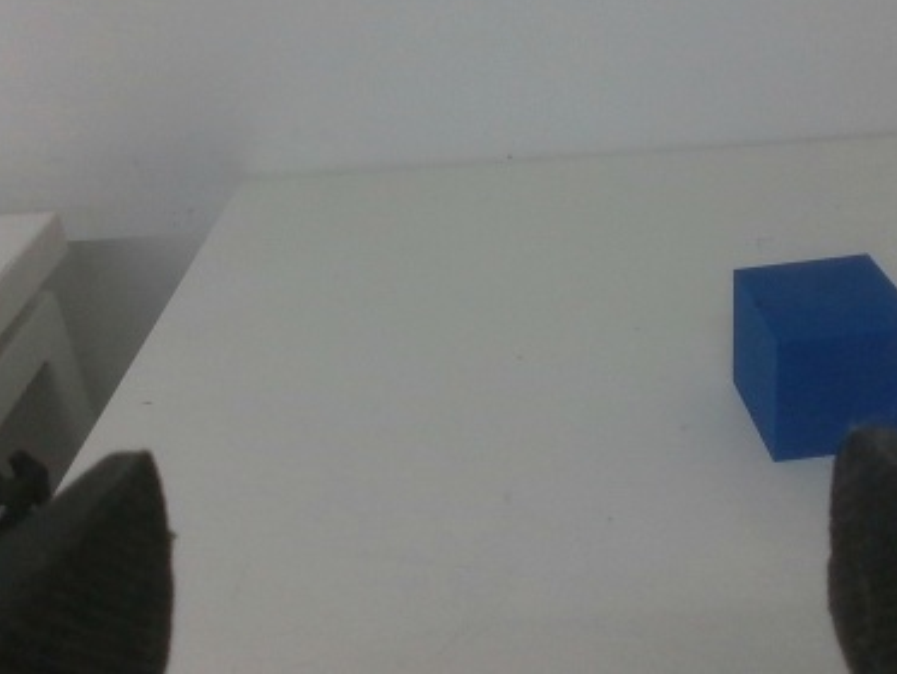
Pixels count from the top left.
- What's the approach distance from the fingertips to the blue cube seen at (x=828, y=326)?
a) 2.4 cm
b) 5.2 cm
c) 10.9 cm
d) 23.1 cm
- d) 23.1 cm
- How far do I shift left or right to line up with the blue cube seen at (x=828, y=326)?
a) left by 11.5 cm
b) right by 11.5 cm
- b) right by 11.5 cm
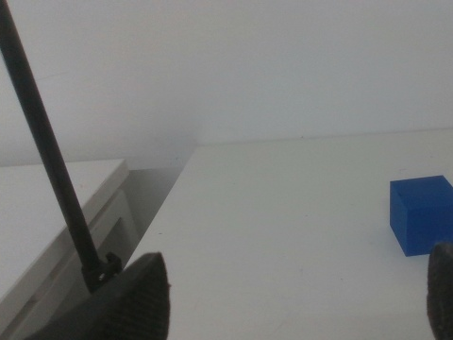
- What's the approach distance from the fingertips to the blue cube seen at (x=427, y=202)?
a) 23.2 cm
b) 15.1 cm
- a) 23.2 cm
- How far do I shift left or right to line up with the thin black rod seen at (x=62, y=182)?
a) right by 24.0 cm
b) left by 24.0 cm
- b) left by 24.0 cm
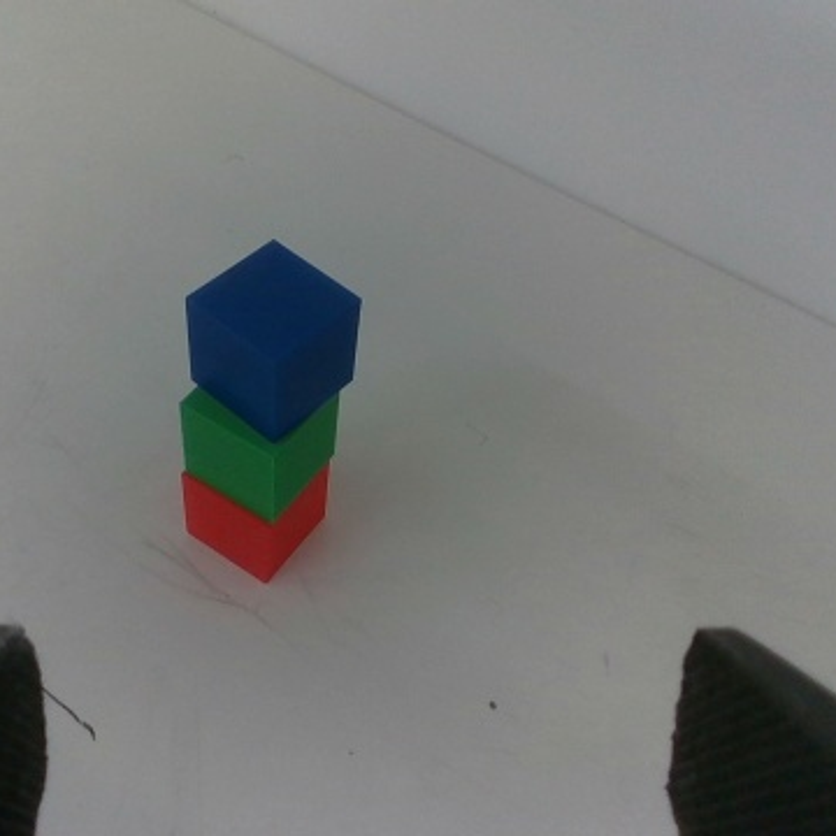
- What's the approach distance from the fingertips to the blue cube seen at (x=270, y=314)?
a) 48.5 cm
b) 29.3 cm
- b) 29.3 cm
- How far do I shift left or right to line up with the blue cube seen at (x=270, y=314)?
a) right by 2.3 cm
b) left by 2.3 cm
- b) left by 2.3 cm
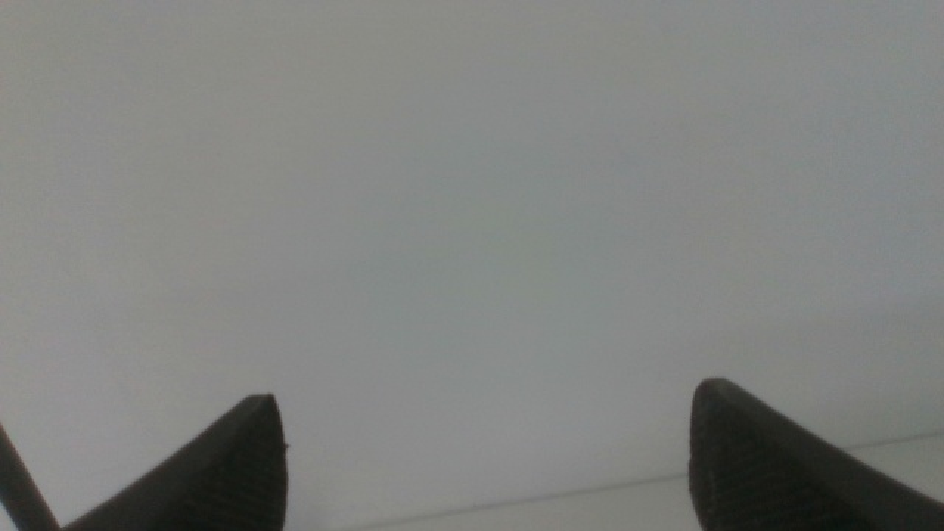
- What's the approach distance from the fingertips to the thin dark rod seen at (x=21, y=496)?
a) 23.7 cm
b) 14.6 cm
- a) 23.7 cm
- How far do I shift left or right to line up with the thin dark rod seen at (x=21, y=496)?
a) right by 28.4 cm
b) left by 28.4 cm
- b) left by 28.4 cm
